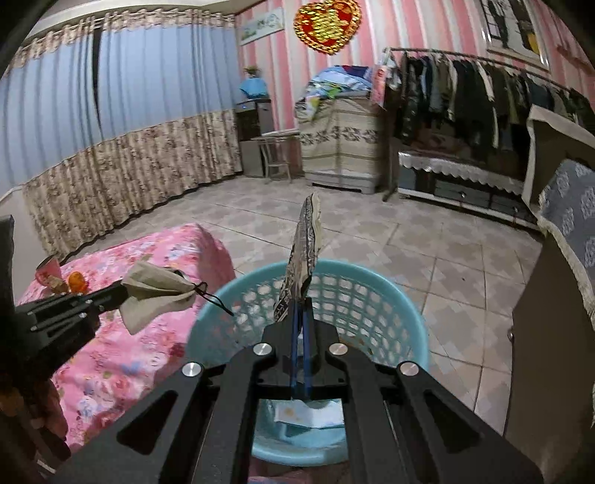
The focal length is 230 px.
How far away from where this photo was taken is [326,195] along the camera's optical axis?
201.1cm

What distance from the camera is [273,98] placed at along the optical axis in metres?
2.484

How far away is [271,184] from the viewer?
8.057ft

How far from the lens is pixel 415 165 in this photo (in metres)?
1.627

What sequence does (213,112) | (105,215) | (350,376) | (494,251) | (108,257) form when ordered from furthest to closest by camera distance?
(213,112), (105,215), (494,251), (108,257), (350,376)

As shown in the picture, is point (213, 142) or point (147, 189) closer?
point (147, 189)

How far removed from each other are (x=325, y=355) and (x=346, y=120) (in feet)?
6.539

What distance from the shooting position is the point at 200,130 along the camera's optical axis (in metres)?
2.399

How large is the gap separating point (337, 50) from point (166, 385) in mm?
2713

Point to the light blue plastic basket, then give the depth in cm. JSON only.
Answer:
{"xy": [404, 316], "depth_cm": 22.6}

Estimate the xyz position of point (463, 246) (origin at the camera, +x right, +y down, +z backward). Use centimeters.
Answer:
(100.5, 1.1, -113.4)

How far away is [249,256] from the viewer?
1.260 metres

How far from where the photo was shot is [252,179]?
277.8 cm

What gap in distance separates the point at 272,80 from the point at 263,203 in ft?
5.692

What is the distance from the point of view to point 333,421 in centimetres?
27.1

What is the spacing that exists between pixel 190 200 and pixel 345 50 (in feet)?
7.768

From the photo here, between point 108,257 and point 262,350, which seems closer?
point 262,350

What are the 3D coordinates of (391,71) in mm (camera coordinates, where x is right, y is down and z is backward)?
(709, -1320, -1273)
